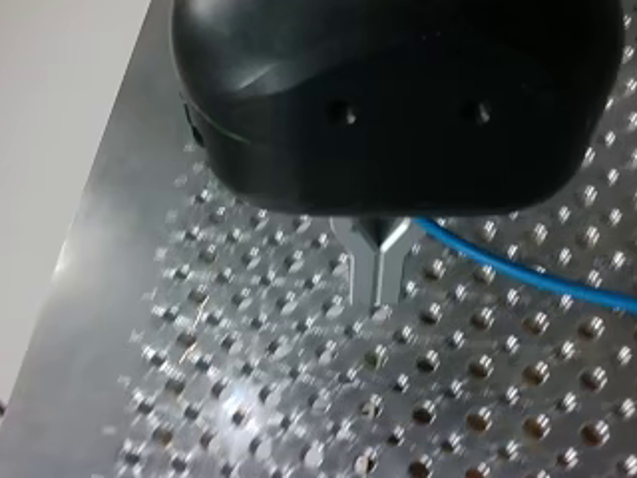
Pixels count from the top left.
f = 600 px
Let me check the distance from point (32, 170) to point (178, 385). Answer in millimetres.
148 millimetres
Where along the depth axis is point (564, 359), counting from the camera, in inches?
9.0 inches
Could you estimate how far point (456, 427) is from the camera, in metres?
0.224 metres
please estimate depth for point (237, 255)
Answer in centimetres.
27.2 centimetres
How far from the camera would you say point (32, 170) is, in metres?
0.317 metres
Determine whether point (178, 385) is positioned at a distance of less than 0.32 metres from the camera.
yes
